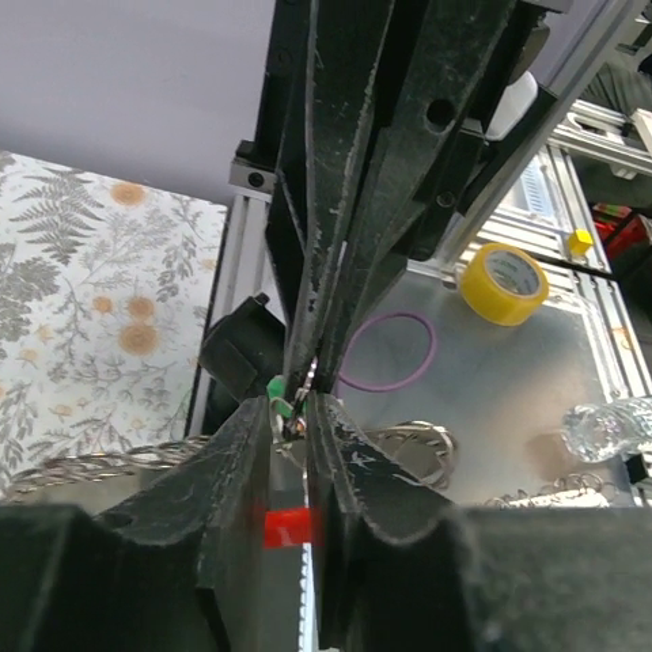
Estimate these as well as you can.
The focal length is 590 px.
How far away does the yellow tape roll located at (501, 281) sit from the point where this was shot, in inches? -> 29.9 in
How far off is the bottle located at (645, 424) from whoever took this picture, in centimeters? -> 64.8 cm
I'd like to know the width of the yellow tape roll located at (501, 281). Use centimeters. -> 10.3 cm
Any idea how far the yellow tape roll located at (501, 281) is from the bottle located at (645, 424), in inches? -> 9.3 in
